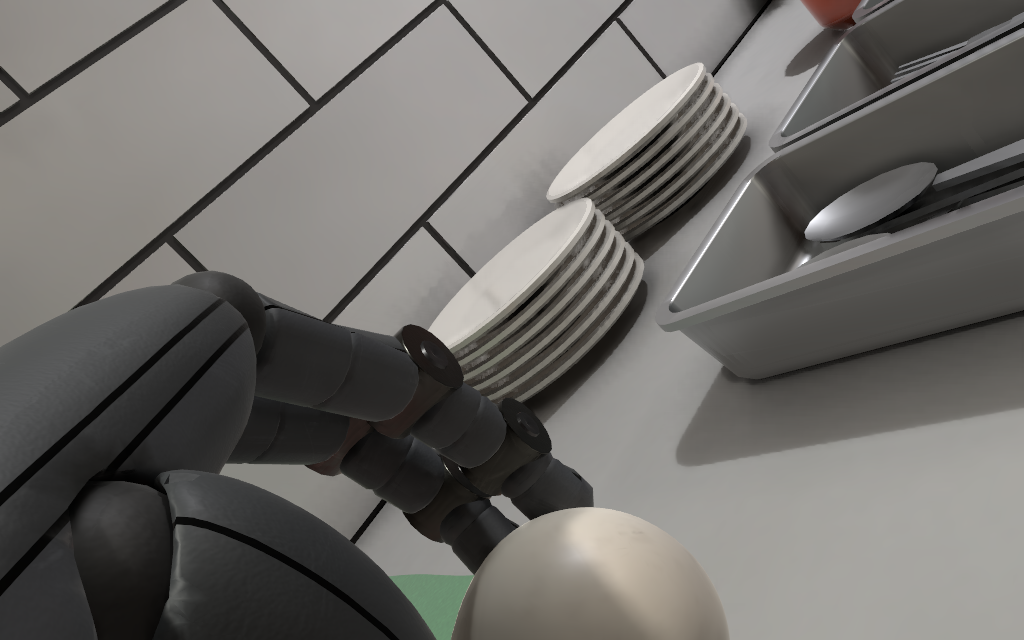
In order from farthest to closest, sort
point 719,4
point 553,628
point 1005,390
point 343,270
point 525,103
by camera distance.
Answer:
point 719,4
point 525,103
point 343,270
point 1005,390
point 553,628

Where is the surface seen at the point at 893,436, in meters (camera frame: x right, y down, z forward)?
(0.118, 0.036, 0.296)

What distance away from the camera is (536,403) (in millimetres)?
555

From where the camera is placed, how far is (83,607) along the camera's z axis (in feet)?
0.229

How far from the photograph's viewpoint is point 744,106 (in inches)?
29.00

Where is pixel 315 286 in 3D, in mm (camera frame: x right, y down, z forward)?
(-128, -22, 627)

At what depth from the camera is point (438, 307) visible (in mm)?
675

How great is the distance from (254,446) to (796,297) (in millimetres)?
237

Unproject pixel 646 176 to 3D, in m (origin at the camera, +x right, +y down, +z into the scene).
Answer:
(0.085, -0.091, 0.609)

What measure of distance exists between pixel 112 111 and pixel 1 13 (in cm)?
8.0

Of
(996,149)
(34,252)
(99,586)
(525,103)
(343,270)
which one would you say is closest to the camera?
(99,586)

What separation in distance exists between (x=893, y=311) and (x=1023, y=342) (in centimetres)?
4.2

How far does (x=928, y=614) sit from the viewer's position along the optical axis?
233mm

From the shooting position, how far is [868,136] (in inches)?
15.73

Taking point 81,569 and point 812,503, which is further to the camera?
point 812,503

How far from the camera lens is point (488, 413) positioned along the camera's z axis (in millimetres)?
154

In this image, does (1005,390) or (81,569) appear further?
(1005,390)

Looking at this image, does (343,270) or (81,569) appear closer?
(81,569)

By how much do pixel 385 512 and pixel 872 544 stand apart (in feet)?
1.257

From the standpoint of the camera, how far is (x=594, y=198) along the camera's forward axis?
0.627 metres

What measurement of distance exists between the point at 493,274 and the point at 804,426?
12.62 inches

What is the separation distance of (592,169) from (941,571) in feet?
1.532

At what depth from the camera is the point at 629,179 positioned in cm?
64.5
